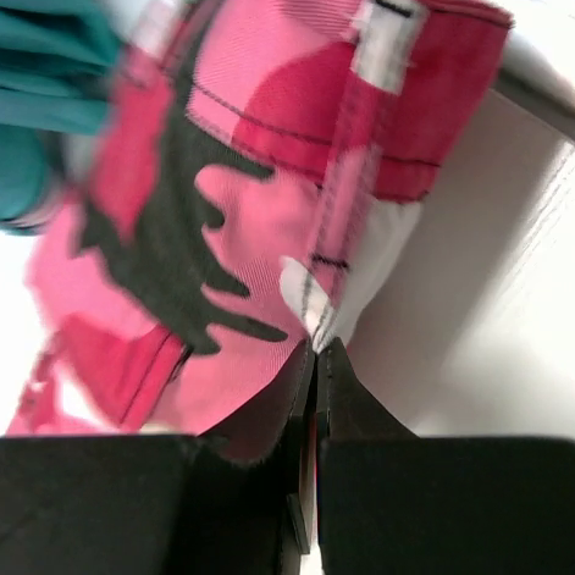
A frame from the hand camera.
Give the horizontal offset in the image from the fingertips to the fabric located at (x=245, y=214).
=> It's 2.0 centimeters to the left.
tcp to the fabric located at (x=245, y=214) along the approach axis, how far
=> Approximately 1.9 centimeters.
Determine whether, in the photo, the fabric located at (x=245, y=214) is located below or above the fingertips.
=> The fabric located at (x=245, y=214) appears above the fingertips in the photo.
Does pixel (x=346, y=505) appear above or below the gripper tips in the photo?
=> Pixel (x=346, y=505) appears below the gripper tips in the photo.
